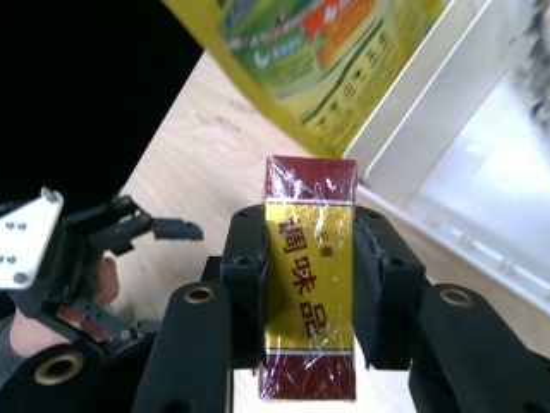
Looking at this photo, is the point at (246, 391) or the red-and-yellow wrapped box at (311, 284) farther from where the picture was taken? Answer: The point at (246, 391) is deeper.
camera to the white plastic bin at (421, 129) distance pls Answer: 23.0cm, roughly.
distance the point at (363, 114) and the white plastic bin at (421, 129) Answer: approx 3.7cm
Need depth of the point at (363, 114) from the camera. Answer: Its depth is about 22.9cm.
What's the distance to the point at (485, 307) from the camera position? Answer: The depth is 6.5cm.
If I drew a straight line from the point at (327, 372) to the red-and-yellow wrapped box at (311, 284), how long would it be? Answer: The distance is about 2.1cm.
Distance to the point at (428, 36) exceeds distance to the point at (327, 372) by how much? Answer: About 13.1cm further away.
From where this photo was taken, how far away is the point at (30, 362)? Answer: About 5.4cm.
